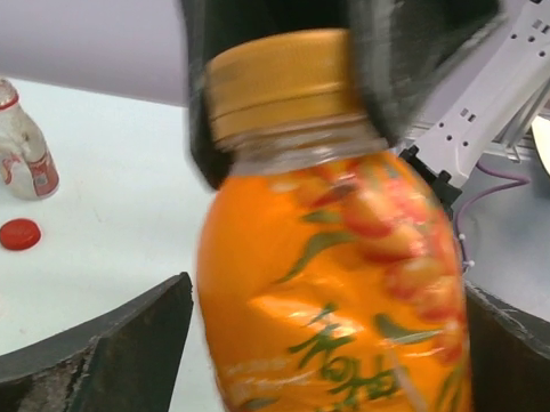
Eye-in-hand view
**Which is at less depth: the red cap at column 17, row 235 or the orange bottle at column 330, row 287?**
orange bottle

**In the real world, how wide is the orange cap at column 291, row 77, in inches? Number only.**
0.7

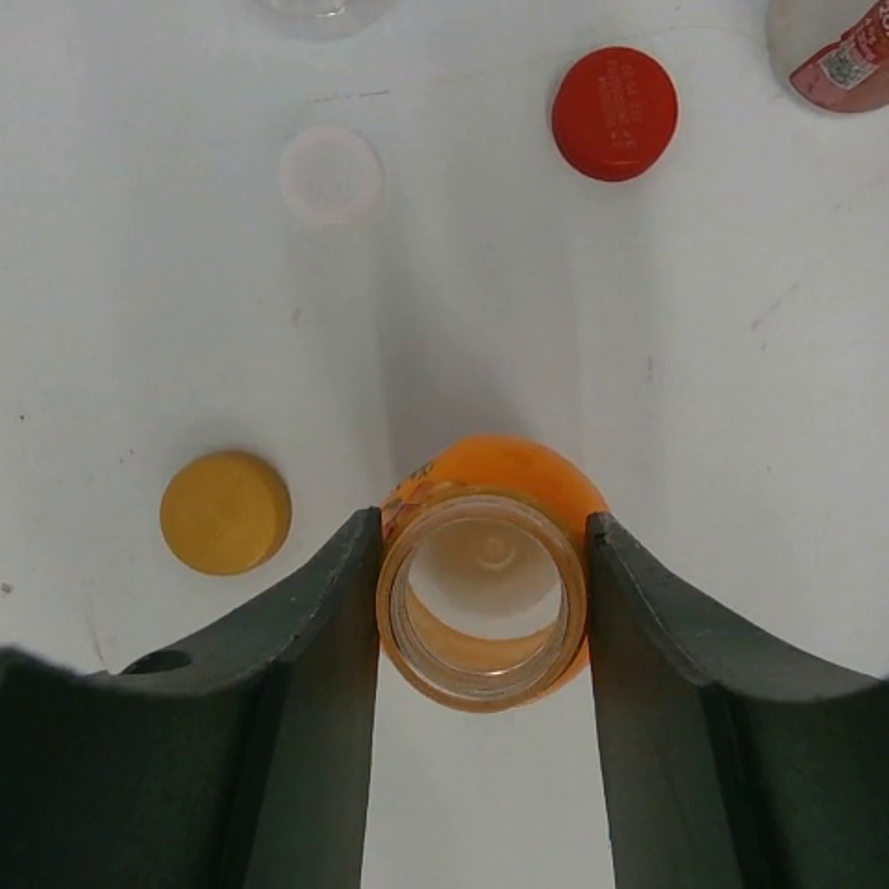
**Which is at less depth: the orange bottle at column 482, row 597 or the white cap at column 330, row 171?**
orange bottle

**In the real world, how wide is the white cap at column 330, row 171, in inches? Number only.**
1.3

